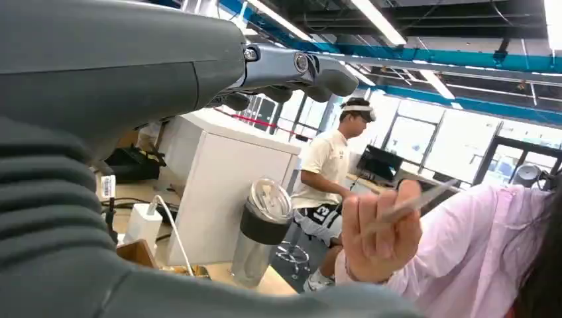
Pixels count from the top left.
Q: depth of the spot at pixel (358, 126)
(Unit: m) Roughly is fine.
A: 1.9 metres
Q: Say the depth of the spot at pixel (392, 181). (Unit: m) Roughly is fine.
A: 3.1 metres
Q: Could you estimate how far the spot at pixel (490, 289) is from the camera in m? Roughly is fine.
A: 0.5 metres
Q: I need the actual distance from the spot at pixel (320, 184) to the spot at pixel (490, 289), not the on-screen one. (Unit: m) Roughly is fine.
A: 1.3 metres
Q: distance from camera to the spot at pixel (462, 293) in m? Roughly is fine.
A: 0.5 metres
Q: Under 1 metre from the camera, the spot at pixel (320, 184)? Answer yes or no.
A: no
